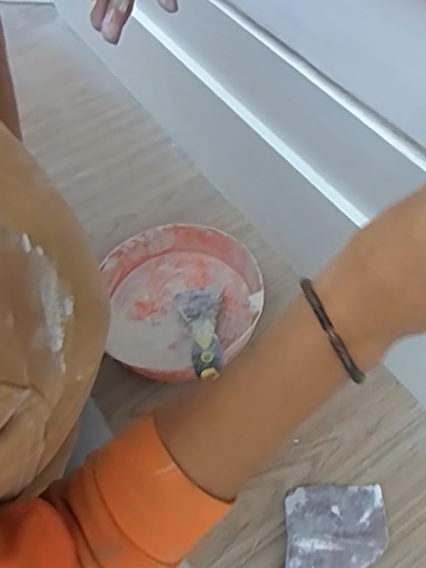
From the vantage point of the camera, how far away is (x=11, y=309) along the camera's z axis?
0.627 ft

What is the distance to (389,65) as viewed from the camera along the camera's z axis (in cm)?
36.8

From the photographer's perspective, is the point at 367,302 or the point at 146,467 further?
the point at 146,467

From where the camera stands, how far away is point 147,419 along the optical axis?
1.020 feet

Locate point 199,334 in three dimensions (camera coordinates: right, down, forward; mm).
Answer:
(-14, 54, 557)

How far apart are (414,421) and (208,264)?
326 millimetres

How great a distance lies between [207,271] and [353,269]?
0.45 m

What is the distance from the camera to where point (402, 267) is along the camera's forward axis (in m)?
0.24

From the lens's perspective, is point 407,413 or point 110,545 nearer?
point 110,545

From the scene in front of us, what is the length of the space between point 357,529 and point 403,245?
0.36 m

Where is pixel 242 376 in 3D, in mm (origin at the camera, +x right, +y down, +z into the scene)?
(17, 51, 286)

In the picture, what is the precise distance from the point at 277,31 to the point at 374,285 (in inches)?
12.35

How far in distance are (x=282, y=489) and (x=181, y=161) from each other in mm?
505

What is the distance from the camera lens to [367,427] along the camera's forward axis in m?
0.57

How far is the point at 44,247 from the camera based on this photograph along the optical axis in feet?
0.67

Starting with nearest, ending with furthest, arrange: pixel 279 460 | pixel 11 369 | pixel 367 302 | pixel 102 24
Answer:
pixel 11 369 → pixel 367 302 → pixel 102 24 → pixel 279 460

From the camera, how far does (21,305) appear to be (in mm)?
195

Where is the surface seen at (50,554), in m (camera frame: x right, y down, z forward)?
(-0.081, 0.136, 0.267)

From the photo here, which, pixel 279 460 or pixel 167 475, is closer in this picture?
pixel 167 475

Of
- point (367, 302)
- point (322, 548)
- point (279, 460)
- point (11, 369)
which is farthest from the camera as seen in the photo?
point (279, 460)

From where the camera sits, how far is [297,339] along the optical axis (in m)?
0.27

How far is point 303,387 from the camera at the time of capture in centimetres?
27.2

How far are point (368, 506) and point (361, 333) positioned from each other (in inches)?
12.77
